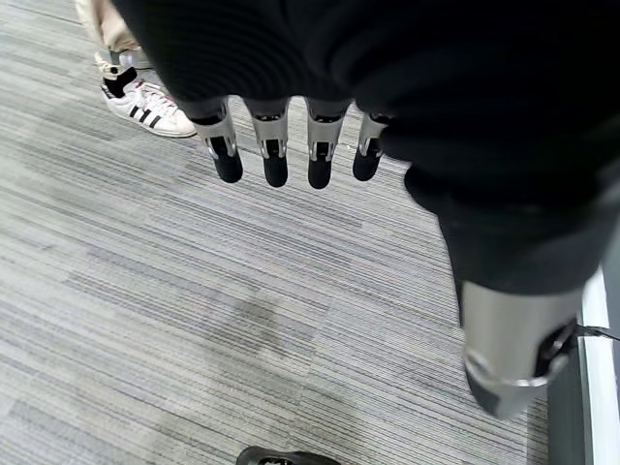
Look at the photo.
Q1. Would you say the point at (307, 28) sits under 1 inch away from the camera?
A1. No.

Q2. Estimate how far from the lens the point at (505, 435) is. No need to be exact.
A2. Approx. 22 inches.

Q3. The point at (130, 306) — depth? No need to be exact.
A3. Approx. 23 inches.

Q4. Has the point at (357, 267) got more than 40 inches of space between it and the camera?
A4. No.

Q5. What depth does the camera see the point at (590, 373) at? No need to be exact.
A5. Approx. 19 inches.

